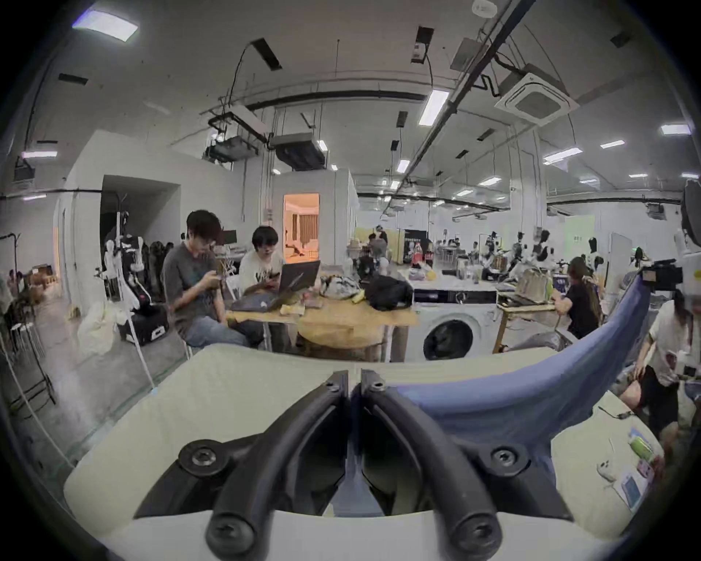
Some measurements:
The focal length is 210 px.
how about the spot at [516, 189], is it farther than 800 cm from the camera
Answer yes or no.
No

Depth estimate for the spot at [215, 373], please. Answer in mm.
Approximately 682 mm

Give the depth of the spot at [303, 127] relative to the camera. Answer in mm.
Approximately 5782 mm

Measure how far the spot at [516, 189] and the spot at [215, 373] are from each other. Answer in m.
Approximately 7.712 m

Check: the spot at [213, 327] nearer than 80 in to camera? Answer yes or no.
Yes

